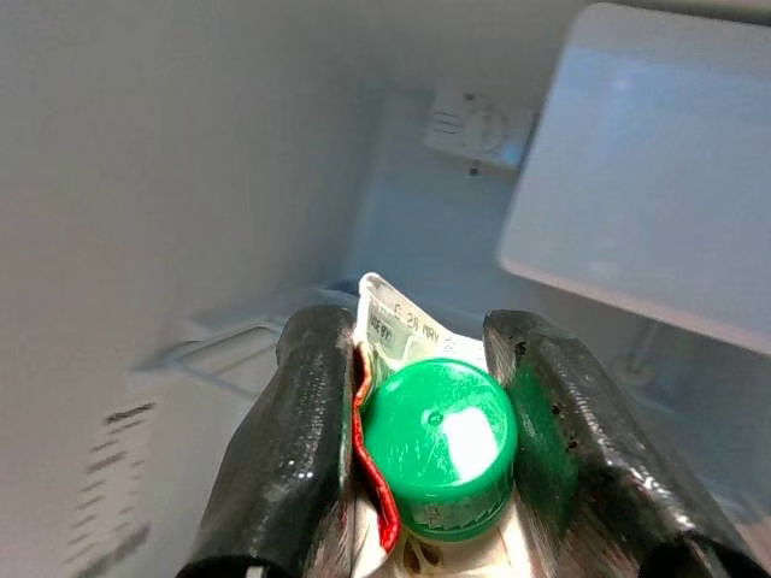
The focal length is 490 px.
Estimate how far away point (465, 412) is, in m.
0.079
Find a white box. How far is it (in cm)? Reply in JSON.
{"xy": [651, 180], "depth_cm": 17.2}
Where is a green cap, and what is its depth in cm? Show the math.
Location: (441, 448)
Opposite edges: (408, 365), (489, 527)
Size in pixels = √((489 - 408)² + (527 - 365)²) = 181 px
True size ≈ 2.9 cm
Depth = focal length · true size / size in pixels = 490 · 2.9 / 181 = 7.9 cm
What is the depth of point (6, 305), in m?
0.178
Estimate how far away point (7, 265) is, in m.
0.174
